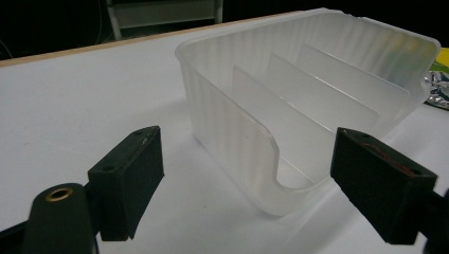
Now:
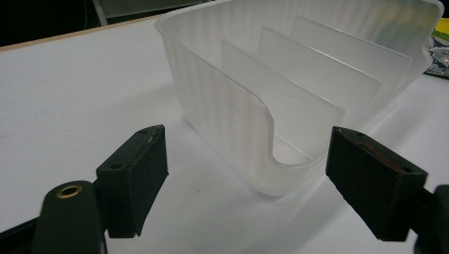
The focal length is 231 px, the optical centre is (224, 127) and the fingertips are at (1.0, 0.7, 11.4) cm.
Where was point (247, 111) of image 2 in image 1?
[255, 139]
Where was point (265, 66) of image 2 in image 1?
[272, 93]
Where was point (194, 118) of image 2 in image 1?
[204, 137]
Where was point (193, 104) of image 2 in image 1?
[204, 124]
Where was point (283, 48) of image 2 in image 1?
[289, 75]
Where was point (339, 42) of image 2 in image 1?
[342, 73]
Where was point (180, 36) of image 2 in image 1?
[196, 62]
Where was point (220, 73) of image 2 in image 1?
[233, 103]
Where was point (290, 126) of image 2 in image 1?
[294, 150]
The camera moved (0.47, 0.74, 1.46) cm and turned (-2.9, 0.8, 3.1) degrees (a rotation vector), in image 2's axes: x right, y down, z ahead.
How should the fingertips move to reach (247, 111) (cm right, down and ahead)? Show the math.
Same point in image 1: (255, 139)
Lens distortion: small
With the camera's turn undone = (255, 139) rotated by (2.9, -0.8, -3.1) degrees = (252, 126)
Disparity in y = 126 − 111 = 15 px
Pixels from centre = 126 − 127 = -1 px
Depth = (focal length × move down − pixels from centre × move ahead) / disparity = (231 × 0.74 − (-1) × 1.46) / 15 = (170.94 − (-1.46)) / 15 = 172.4 / 15 = 11.5 cm
Right of the camera = (x − centre x) × depth / focal length = (247 − 224) × 11.5 / 231 = 1.1 cm
Down from the camera = (y − centre y) × depth / focal length = (111 − 127) × 11.5 / 231 = -0.8 cm
Offset = (right, down, depth) − fingertips = (1.1, -0.8, 11.5) − (1.0, 0.7, 11.4) = (0.1, -1.5, 0.1) cm
Between the fingers? maybe
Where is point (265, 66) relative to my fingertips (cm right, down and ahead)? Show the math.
Same point in image 1: (272, 93)
Lens distortion: small
With the camera's turn undone = (272, 93) rotated by (2.9, -0.8, -3.1) degrees = (267, 79)
Disparity in y = 79 − 66 = 13 px
Pixels from centre = 79 − 127 = -48 px
Depth = (focal length × move down − pixels from centre × move ahead) / disparity = (231 × 0.74 − (-48) × 1.46) / 13 = (170.94 − (-70.08)) / 13 = 241.02 / 13 = 18.5 cm
Right of the camera = (x − centre x) × depth / focal length = (265 − 224) × 18.5 / 231 = 3.3 cm
Down from the camera = (y − centre y) × depth / focal length = (66 − 127) × 18.5 / 231 = -4.9 cm
Offset = (right, down, depth) − fingertips = (3.3, -4.9, 18.5) − (1.0, 0.7, 11.4) = (2.3, -5.6, 7.1) cm
Between the fingers? no
